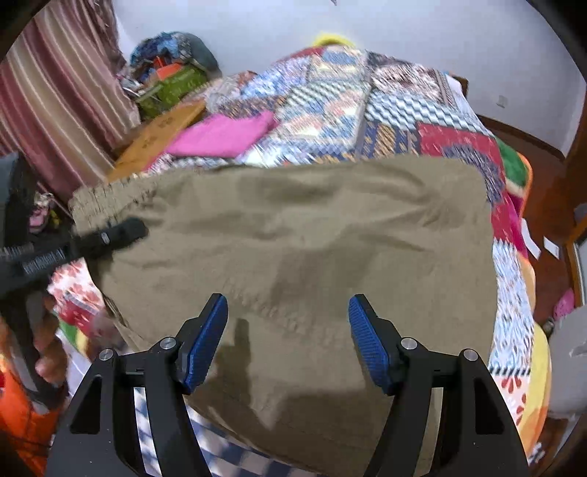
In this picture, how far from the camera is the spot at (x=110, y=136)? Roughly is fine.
about 117cm
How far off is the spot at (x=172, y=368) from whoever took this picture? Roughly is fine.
about 6cm
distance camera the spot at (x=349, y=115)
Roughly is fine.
about 31cm
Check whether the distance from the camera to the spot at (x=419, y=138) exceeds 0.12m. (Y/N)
Y
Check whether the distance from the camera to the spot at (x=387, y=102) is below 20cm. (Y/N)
N
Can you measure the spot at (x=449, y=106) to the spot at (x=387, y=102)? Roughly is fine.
about 15cm
